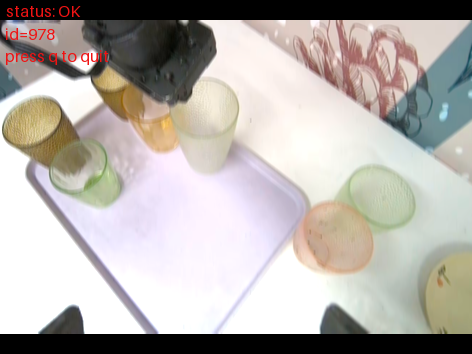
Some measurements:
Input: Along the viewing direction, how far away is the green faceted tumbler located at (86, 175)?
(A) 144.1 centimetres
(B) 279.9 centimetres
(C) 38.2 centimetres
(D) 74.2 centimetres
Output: (C)
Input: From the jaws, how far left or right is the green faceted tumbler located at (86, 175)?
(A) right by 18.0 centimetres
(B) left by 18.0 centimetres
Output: (B)
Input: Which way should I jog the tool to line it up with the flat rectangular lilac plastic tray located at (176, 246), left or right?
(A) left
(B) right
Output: (A)
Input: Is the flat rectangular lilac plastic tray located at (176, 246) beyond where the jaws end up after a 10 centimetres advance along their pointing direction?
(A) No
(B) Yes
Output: (B)
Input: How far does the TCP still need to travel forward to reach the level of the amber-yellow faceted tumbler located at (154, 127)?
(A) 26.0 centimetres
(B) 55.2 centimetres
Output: (A)
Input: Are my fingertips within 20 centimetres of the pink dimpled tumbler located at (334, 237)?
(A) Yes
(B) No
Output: (B)
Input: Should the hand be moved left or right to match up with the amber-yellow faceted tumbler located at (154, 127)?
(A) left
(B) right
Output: (A)
